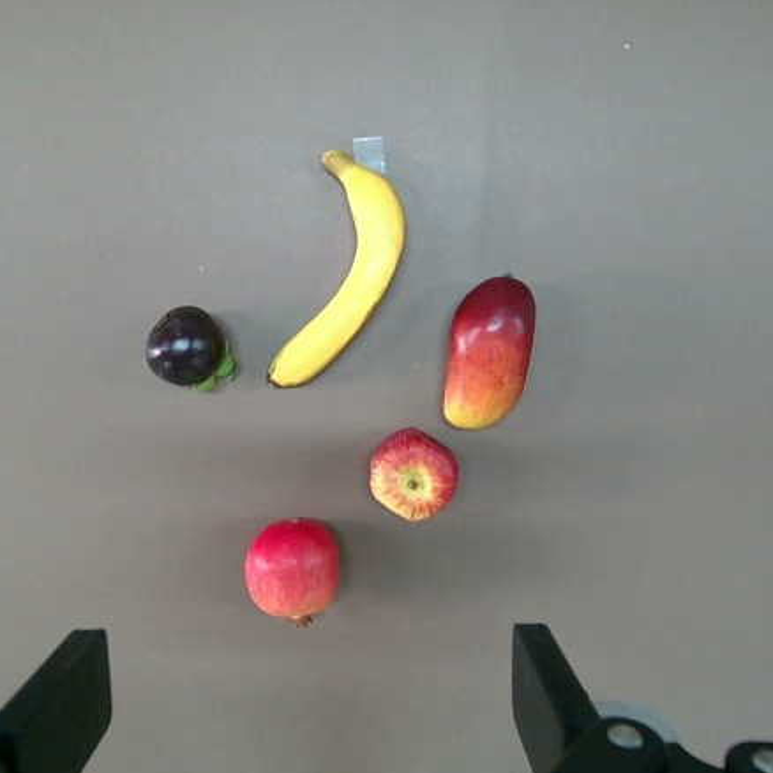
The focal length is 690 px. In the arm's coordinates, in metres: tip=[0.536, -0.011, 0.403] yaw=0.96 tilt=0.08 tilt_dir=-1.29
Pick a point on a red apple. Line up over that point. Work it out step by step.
Red apple: at (413, 472)
Spot straight below the gripper: (371, 385)
Offset right in the picture ~ 0.033 m
Offset up in the picture ~ -0.058 m
Picture right, in the arm's axes = (cos(yaw), sin(yaw)) = (cos(0.96), sin(0.96)) = (0.574, 0.819)
Picture up, in the arm's axes = (-sin(yaw), cos(yaw)) = (-0.819, 0.574)
Move = offset right * picture right + offset up * picture up = 0.033 * (0.574, 0.819) + (-0.058) * (-0.819, 0.574) = (0.066, -0.006) m
Goal = tip + move = (0.536, -0.011) + (0.066, -0.006) = (0.602, -0.017) m
Distance to move = sqrt(0.066**2 + (-0.006)**2) = 0.066 m
Lined up to begin with (within 0.02 m)? 0.066 >= 0.02, so no
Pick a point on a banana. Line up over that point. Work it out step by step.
Banana: at (320, 341)
Spot straight below the gripper: (371, 385)
Offset right in the picture ~ -0.038 m
Offset up in the picture ~ 0.040 m
Picture right, in the arm's axes = (cos(yaw), sin(yaw)) = (cos(0.96), sin(0.96)) = (0.574, 0.819)
Picture up, in the arm's axes = (-sin(yaw), cos(yaw)) = (-0.819, 0.574)
Move = offset right * picture right + offset up * picture up = -0.038 * (0.574, 0.819) + 0.040 * (-0.819, 0.574) = (-0.055, -0.008) m
Goal = tip + move = (0.536, -0.011) + (-0.055, -0.008) = (0.481, -0.019) m
Distance to move = sqrt((-0.055)**2 + (-0.008)**2) = 0.056 m
Lined up to begin with (within 0.02 m)? 0.056 >= 0.02, so no
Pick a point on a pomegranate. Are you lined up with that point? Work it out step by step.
Pomegranate: at (292, 565)
Spot straight below the gripper: (371, 385)
Offset right in the picture ~ -0.060 m
Offset up in the picture ~ -0.127 m
Picture right, in the arm's axes = (cos(yaw), sin(yaw)) = (cos(0.96), sin(0.96)) = (0.574, 0.819)
Picture up, in the arm's axes = (-sin(yaw), cos(yaw)) = (-0.819, 0.574)
Move = offset right * picture right + offset up * picture up = -0.060 * (0.574, 0.819) + (-0.127) * (-0.819, 0.574) = (0.070, -0.122) m
Goal = tip + move = (0.536, -0.011) + (0.070, -0.122) = (0.606, -0.133) m
Distance to move = sqrt(0.070**2 + (-0.122)**2) = 0.141 m
Lined up (within 0.02 m)? 0.141 >= 0.02, so no
